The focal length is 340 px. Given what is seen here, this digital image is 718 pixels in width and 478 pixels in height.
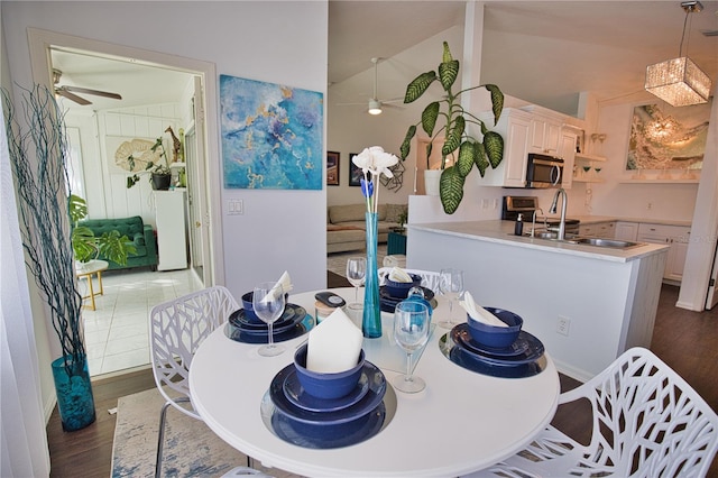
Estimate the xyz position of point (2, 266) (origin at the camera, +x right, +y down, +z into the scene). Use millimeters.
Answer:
(-1180, 91, 1124)

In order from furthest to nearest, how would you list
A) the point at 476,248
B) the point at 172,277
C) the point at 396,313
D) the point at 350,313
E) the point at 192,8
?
the point at 172,277 → the point at 476,248 → the point at 192,8 → the point at 350,313 → the point at 396,313

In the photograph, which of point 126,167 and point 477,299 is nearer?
point 477,299

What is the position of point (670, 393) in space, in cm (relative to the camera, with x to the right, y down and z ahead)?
(84, 42, 92)

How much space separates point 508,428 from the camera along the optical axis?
2.50ft

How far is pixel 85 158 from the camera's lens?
5012 millimetres

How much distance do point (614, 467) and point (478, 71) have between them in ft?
10.3

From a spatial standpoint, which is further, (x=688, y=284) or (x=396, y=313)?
(x=688, y=284)

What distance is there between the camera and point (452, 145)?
2941mm

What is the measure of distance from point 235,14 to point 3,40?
4.04 feet

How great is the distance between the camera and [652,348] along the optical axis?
274cm

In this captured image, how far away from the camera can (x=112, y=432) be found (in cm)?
177

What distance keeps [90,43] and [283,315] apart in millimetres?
1918

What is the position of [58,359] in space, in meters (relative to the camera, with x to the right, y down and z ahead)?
(-1.54, 0.62, 1.74)

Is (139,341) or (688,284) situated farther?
(688,284)

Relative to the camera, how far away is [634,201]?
16.4ft

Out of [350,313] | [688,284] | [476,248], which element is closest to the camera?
[350,313]

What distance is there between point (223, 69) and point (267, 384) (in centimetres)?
218

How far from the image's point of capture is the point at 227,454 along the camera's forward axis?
5.32 feet

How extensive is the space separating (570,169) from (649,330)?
2.44 meters

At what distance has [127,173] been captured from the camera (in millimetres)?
5215

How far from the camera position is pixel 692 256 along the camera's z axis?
3598mm

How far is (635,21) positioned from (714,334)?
2.85 meters
